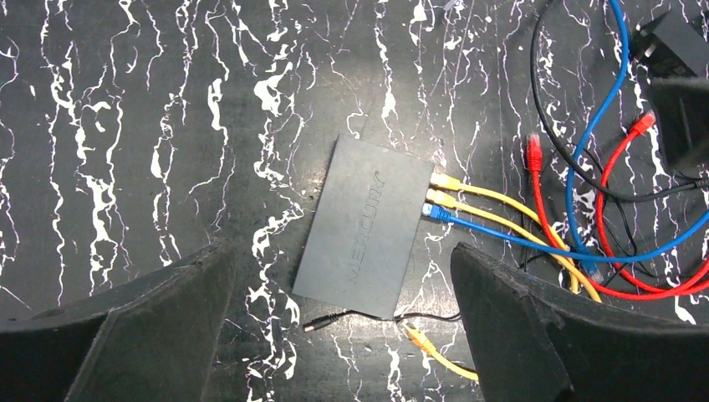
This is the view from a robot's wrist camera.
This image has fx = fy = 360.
Q1. Give me the range from the camera to the black adapter at pixel (673,42). Round it.
A1. 0.39 meters

Q2. Tell me how far into the scene the switch at pixel (359,226) sits, measured from the camera. Round it.
A2. 0.35 meters

Q3. What depth does the camera see point (415,274) at? Round it.
A3. 0.37 meters

Q4. how far behind point (491,299), depth-wise, is point (245,295)? Round it.
A4. 0.24 meters

Q5. How far does the camera sit from point (178,171)? Round it.
A5. 0.35 meters

Q6. distance from camera to point (624,296)? Round it.
A6. 0.39 meters

Q7. What is the depth value of point (387,61)? Round it.
A7. 0.39 meters

Q8. Please report the distance between the lens and point (497,190). Round it.
A8. 0.39 meters

